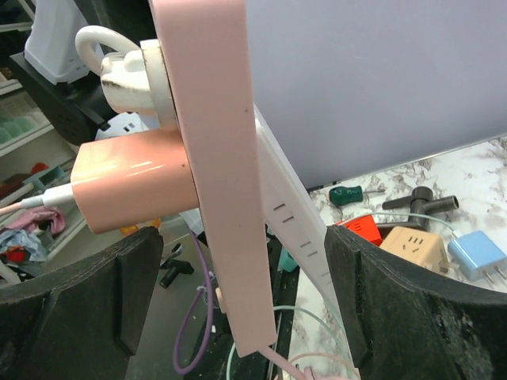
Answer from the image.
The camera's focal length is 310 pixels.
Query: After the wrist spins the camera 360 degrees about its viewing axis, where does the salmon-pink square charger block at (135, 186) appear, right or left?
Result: Left
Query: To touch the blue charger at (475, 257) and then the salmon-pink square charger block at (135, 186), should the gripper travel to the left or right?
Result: Left
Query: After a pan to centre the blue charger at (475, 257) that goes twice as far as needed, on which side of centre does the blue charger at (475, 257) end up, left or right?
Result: Left
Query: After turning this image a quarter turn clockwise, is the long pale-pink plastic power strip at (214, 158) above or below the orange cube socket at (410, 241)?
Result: Above
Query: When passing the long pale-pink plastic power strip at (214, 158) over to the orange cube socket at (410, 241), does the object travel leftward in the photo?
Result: No
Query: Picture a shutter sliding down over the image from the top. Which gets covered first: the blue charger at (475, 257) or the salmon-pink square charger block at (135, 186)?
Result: The salmon-pink square charger block
